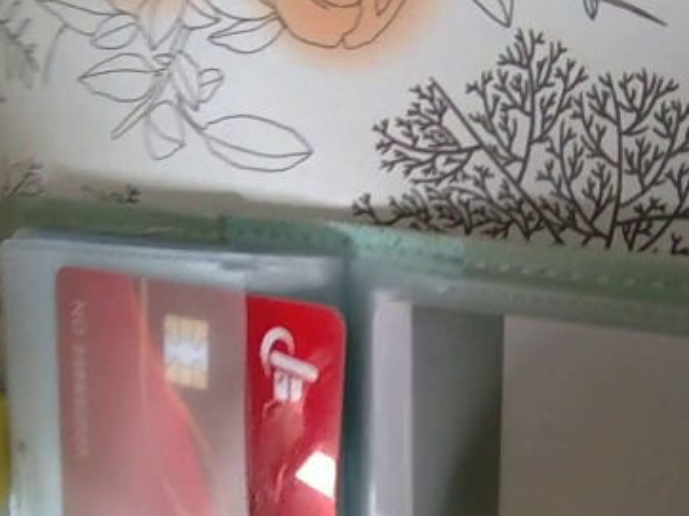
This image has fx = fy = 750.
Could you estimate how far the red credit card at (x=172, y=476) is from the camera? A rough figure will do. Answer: 0.12 m or so.
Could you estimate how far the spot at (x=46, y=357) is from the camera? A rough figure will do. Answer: 0.14 m or so.
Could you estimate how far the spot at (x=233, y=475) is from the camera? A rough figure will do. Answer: 0.11 m or so.
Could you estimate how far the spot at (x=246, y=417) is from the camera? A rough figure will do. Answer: 0.11 m or so.
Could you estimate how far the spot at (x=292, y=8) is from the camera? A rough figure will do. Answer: 0.11 m or so.
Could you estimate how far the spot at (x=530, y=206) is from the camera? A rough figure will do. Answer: 0.10 m or so.
